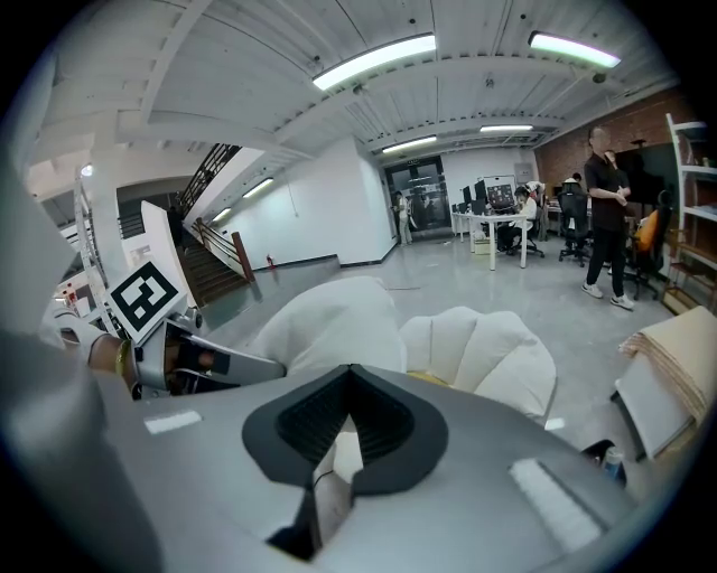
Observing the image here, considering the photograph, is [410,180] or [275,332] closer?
[275,332]

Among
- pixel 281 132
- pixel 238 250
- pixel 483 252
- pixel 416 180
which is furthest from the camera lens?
pixel 416 180

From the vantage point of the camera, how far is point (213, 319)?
6.314 feet

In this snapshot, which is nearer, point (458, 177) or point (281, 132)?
point (281, 132)

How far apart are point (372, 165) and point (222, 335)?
4739mm

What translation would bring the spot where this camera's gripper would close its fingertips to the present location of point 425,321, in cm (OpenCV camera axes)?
(35.7, 14.3, 72.0)

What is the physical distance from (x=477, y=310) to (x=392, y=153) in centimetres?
487.5

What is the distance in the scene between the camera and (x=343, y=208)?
11.792ft

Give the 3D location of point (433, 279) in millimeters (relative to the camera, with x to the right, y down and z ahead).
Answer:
(1071, -64, 2275)

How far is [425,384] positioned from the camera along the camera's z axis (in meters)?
0.074

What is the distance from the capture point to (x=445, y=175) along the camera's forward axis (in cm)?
426.0

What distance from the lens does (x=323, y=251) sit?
4.169m

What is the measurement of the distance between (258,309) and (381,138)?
171.91 inches

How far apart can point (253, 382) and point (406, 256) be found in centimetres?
383.1

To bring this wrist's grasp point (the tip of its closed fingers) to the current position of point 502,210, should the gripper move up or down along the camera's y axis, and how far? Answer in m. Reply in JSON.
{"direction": "up", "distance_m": 1.054}

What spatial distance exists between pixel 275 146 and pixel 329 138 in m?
1.254

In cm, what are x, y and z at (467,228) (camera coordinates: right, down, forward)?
(311.6, -155.1, 416.5)

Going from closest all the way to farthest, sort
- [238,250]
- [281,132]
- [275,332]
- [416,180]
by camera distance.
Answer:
1. [275,332]
2. [281,132]
3. [238,250]
4. [416,180]

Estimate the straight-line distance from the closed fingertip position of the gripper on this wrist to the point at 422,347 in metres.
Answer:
0.776

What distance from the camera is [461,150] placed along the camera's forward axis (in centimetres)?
377.7

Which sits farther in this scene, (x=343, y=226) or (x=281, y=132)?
(x=343, y=226)

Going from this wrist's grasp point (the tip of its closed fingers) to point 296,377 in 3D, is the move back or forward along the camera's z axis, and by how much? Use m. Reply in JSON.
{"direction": "back", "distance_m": 0.026}

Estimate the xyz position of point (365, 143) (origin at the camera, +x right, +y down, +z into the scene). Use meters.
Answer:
(0.206, -3.383, 3.402)

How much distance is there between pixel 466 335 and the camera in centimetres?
61.7

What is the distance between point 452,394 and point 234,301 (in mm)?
3242

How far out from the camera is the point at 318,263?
3.854 metres

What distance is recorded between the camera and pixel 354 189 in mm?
3346
